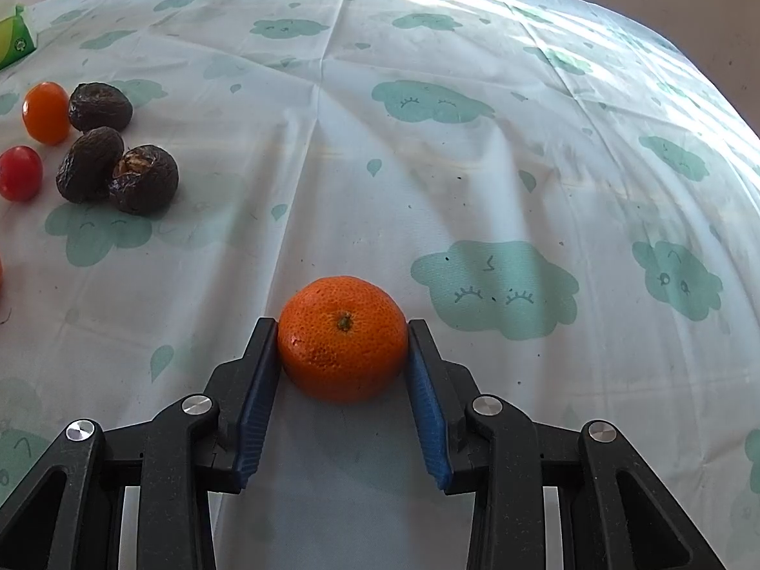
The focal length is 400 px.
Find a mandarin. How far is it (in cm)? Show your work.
Location: (342, 339)
Edge pixels: (277, 339), (407, 339)
Span in pixels = 407 - 277 = 130 px
Physical span ≈ 3.6 cm
Distance from the camera = focal length × physical span / span in pixels = 400 × 3.6 / 130 = 11.1 cm
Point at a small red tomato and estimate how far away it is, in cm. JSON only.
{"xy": [19, 173], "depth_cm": 15.6}
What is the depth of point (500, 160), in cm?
18.5
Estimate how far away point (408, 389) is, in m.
0.11
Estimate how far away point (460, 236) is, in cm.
15.5
